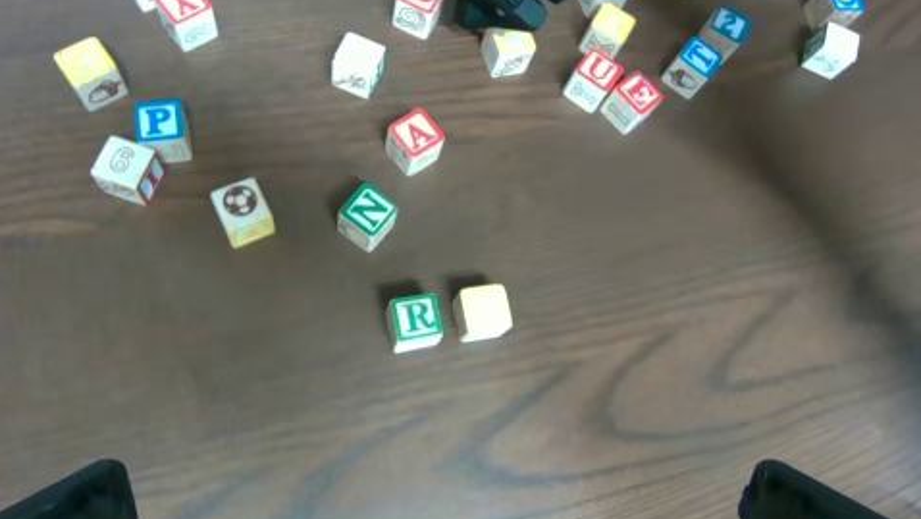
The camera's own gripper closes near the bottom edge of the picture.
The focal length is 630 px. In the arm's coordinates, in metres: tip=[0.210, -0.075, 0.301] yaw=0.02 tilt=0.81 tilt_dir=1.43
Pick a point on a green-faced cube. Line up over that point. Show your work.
Green-faced cube: pixel (370, 211)
Spot straight below the gripper: (342, 497)
Error right in the picture ≈ 0.008 m
Error up in the picture ≈ 0.178 m
Picture right, in the arm's axes = (cos(yaw), sin(yaw)) = (cos(0.02), sin(0.02)) = (1.000, 0.020)
Picture up, in the arm's axes = (-sin(yaw), cos(yaw)) = (-0.020, 1.000)
Move = error right × picture right + error up × picture up = 0.008 × (1.000, 0.020) + 0.178 × (-0.020, 1.000) = (0.004, 0.178) m
Goal = tip + move = (0.210, -0.075) + (0.004, 0.178) = (0.214, 0.103) m
Length of the move = √(0.004² + 0.178²) = 0.178 m
Already lined up (within 0.02 m)? 0.178 ≥ 0.02, so no
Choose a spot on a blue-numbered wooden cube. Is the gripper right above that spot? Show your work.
Blue-numbered wooden cube: pixel (160, 118)
Spot straight below the gripper: (342, 497)
Error right in the picture ≈ -0.132 m
Error up in the picture ≈ 0.233 m
Picture right, in the arm's axes = (cos(yaw), sin(yaw)) = (cos(0.02), sin(0.02)) = (1.000, 0.020)
Picture up, in the arm's axes = (-sin(yaw), cos(yaw)) = (-0.020, 1.000)
Move = error right × picture right + error up × picture up = -0.132 × (1.000, 0.020) + 0.233 × (-0.020, 1.000) = (-0.137, 0.230) m
Goal = tip + move = (0.210, -0.075) + (-0.137, 0.230) = (0.073, 0.155) m
Length of the move = √((-0.137)² + 0.230²) = 0.268 m
Lined up (within 0.02 m)? 0.268 ≥ 0.02, so no
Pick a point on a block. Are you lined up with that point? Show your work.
Block: pixel (83, 60)
Spot straight below the gripper: (342, 497)
Error right in the picture ≈ -0.188 m
Error up in the picture ≈ 0.271 m
Picture right, in the arm's axes = (cos(yaw), sin(yaw)) = (cos(0.02), sin(0.02)) = (1.000, 0.020)
Picture up, in the arm's axes = (-sin(yaw), cos(yaw)) = (-0.020, 1.000)
Move = error right × picture right + error up × picture up = -0.188 × (1.000, 0.020) + 0.271 × (-0.020, 1.000) = (-0.193, 0.267) m
Goal = tip + move = (0.210, -0.075) + (-0.193, 0.267) = (0.017, 0.192) m
Length of the move = √((-0.193)² + 0.267²) = 0.329 m
Lined up (within 0.02 m)? 0.329 ≥ 0.02, so no
